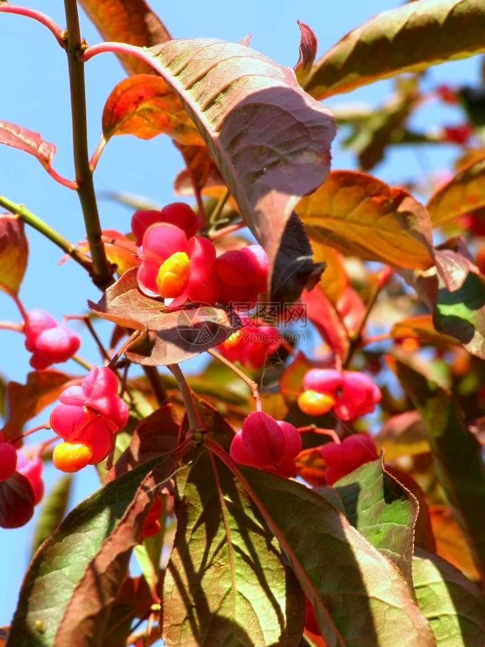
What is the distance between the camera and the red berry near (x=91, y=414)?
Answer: Approx. 160 millimeters.
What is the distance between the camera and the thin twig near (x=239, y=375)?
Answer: Approx. 170 millimeters.
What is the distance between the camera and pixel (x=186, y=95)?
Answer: Approx. 156 millimeters.
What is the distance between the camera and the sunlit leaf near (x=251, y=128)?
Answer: Approx. 142 millimeters.
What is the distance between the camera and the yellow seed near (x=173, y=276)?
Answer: Approx. 155 millimeters.
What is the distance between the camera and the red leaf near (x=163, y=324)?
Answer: Approx. 148 millimeters.
